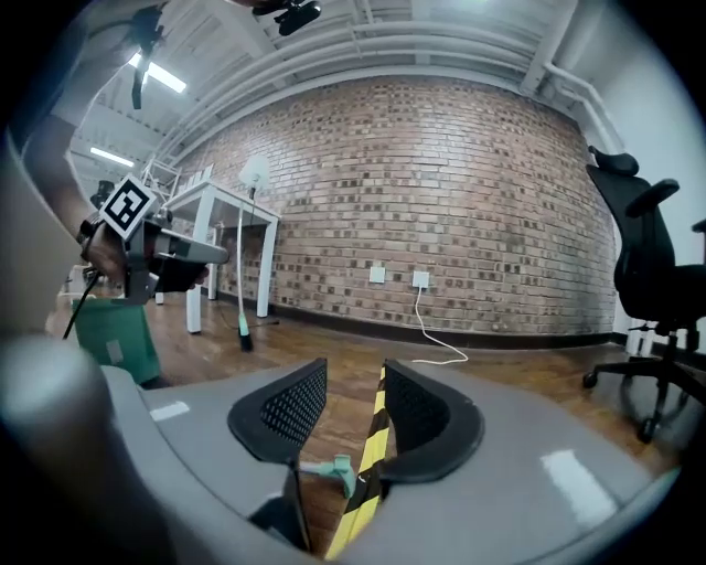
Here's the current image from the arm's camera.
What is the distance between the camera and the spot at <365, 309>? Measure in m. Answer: 0.985
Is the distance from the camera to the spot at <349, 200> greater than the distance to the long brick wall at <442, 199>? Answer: Yes.
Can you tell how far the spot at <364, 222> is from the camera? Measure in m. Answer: 1.006
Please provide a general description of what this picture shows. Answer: The picture is a fisheye view past a gripper's two black jaws into a room with a wooden floor, a brick wall, a white table, an office chair and part of a person holding a device.
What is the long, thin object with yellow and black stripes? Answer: It appears to be a strip of hazard tape.
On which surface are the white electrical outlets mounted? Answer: On the brick wall.
